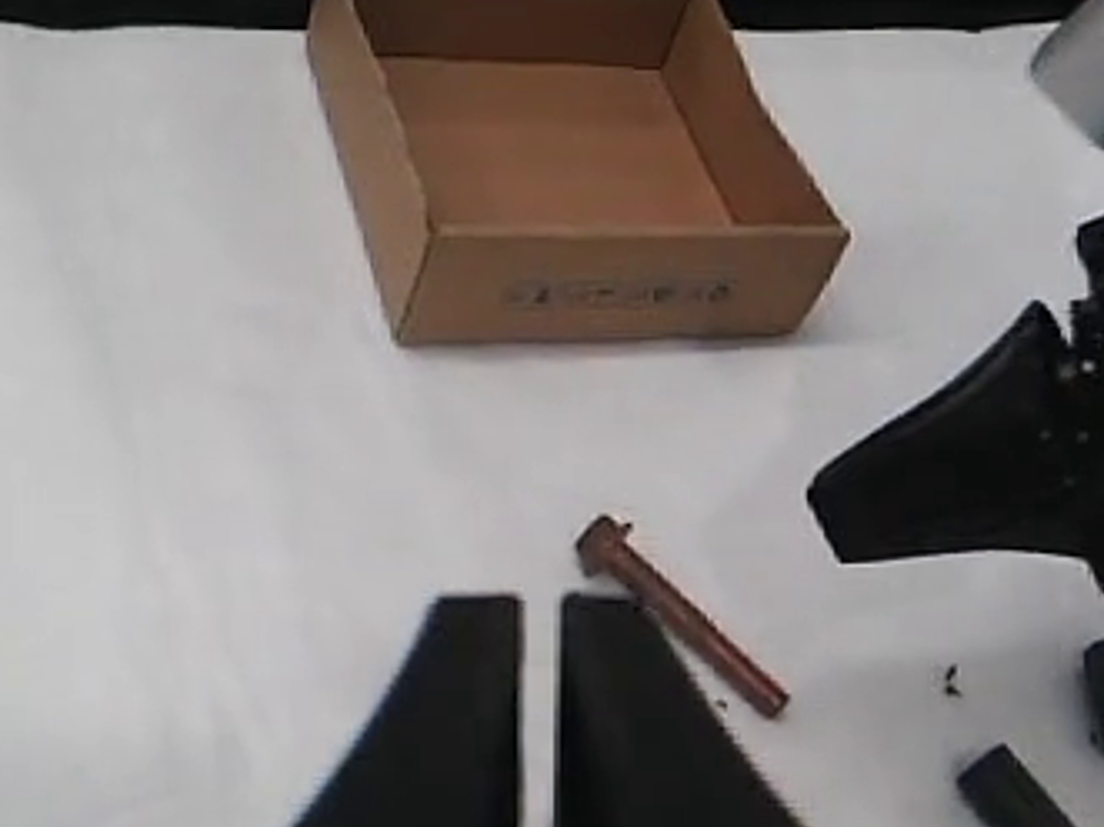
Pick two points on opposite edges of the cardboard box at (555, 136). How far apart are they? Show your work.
Real size: about 15.5 cm
Opposite edges: (337, 141), (777, 132)
Size in pixels = sqrt((777 - 337)^2 + (141 - 132)^2) = 440 px
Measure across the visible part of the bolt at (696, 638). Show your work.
Real size: about 7.4 cm
Opposite edges: (587, 529), (776, 718)
Size in pixels = sqrt((776 - 587)^2 + (718 - 529)^2) = 267 px
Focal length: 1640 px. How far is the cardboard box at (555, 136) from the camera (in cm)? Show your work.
Depth = focal length * real size / size in pixels = 1640 * 15.5 / 440 = 57.8 cm
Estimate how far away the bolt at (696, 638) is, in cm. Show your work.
Depth = focal length * real size / size in pixels = 1640 * 7.4 / 267 = 45.5 cm
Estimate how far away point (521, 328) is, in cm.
52.7
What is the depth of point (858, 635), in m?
0.486
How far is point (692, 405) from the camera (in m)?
0.533
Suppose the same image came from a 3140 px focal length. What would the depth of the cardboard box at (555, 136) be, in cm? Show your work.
Depth = focal length * real size / size in pixels = 3140 * 15.5 / 440 = 110.6 cm
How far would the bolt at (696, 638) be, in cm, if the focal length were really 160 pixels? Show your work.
Depth = focal length * real size / size in pixels = 160 * 7.4 / 267 = 4.4 cm
